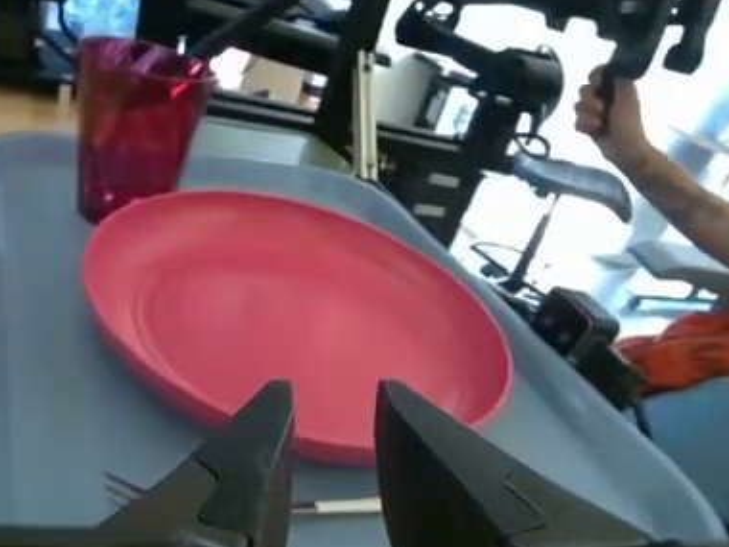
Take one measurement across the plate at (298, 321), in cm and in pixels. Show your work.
Physical size ≈ 22.4 cm
Edges: (85, 249), (505, 401)
Size in the image = √((505 − 85)² + (401 − 249)²) = 447 px
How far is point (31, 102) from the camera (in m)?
0.579
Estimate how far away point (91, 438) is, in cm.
26.5
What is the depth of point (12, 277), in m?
0.346
